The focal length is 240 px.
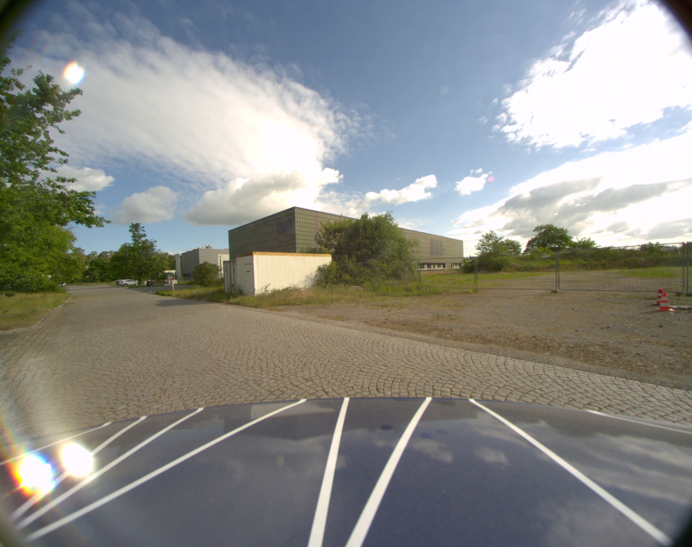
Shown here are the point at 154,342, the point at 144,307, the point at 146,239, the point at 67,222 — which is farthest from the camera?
the point at 146,239

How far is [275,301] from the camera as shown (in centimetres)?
1216

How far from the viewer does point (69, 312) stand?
1378 cm

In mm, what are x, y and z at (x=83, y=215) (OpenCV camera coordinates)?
(-11158, -2563, 10270)

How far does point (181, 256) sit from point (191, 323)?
8131 cm

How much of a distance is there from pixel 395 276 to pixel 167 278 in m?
60.3

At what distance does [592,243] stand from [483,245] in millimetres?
33859

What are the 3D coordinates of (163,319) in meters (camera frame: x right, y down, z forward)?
(-7.52, 1.74, 9.92)

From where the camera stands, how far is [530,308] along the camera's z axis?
28.4 feet

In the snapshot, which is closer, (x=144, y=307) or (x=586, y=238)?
(x=144, y=307)

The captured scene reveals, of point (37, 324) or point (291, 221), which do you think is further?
point (291, 221)

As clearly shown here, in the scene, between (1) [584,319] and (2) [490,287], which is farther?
(2) [490,287]

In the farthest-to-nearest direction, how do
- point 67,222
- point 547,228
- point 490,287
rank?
point 547,228 → point 490,287 → point 67,222

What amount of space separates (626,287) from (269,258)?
2030 centimetres

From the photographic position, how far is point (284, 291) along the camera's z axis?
1528cm

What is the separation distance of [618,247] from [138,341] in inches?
2894

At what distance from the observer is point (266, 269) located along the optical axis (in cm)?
1454

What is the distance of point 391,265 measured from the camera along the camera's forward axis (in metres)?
23.5

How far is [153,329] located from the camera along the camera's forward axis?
8.06 m

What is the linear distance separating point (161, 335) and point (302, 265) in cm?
986

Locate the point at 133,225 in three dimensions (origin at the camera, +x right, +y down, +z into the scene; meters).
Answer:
(-46.25, -10.94, 52.47)

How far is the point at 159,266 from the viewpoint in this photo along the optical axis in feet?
180

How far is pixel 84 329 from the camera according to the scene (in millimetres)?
8532
